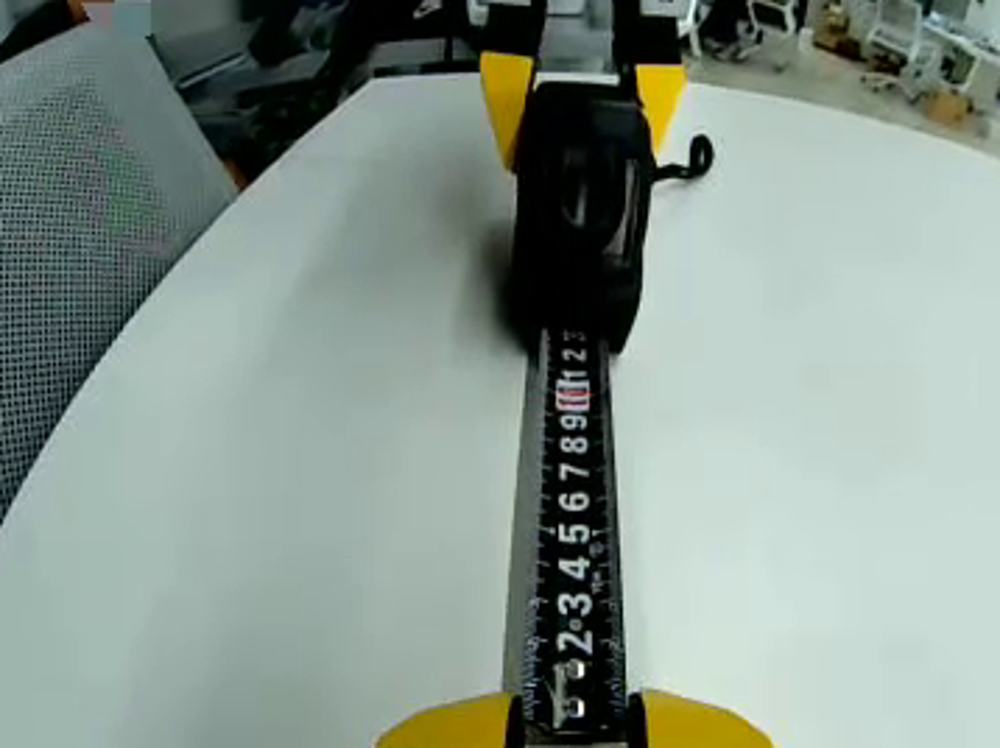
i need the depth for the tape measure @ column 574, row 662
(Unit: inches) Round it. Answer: Around 5 in.
